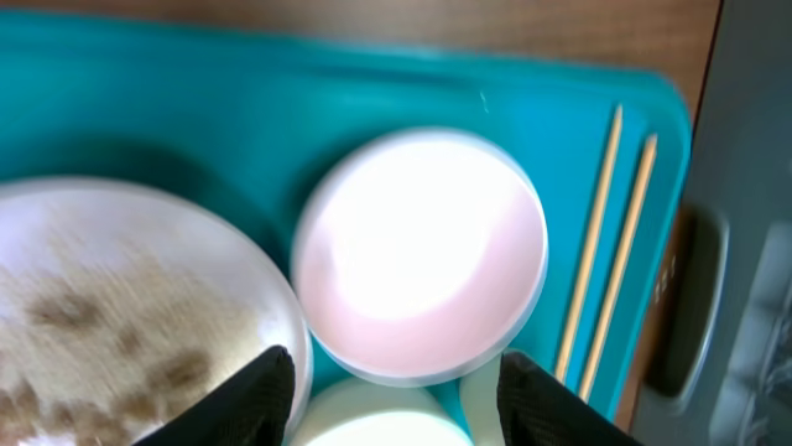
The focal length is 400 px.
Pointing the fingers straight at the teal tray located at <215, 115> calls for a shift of 8.4 centimetres to the left and 3.5 centimetres up.
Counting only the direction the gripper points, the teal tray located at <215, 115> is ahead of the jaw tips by 11.8 centimetres.
